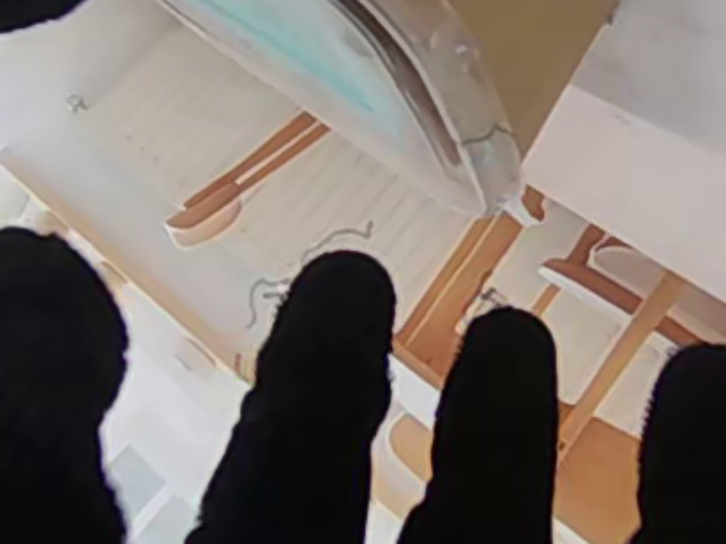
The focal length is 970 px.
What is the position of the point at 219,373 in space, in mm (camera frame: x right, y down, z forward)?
(-82, 59, 561)

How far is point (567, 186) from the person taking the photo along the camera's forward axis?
386 mm

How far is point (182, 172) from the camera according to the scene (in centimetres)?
62.6

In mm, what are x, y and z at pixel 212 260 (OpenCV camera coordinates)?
(-90, -7, 593)

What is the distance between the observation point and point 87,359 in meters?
0.089

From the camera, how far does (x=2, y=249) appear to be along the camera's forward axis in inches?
3.81

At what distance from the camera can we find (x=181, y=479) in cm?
53.8

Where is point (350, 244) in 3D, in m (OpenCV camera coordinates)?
(-0.006, -0.016, 0.569)

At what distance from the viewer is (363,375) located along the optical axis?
0.125 m

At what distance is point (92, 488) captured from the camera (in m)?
0.077

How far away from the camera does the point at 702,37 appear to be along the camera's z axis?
0.744 feet

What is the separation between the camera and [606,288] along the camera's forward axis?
495mm
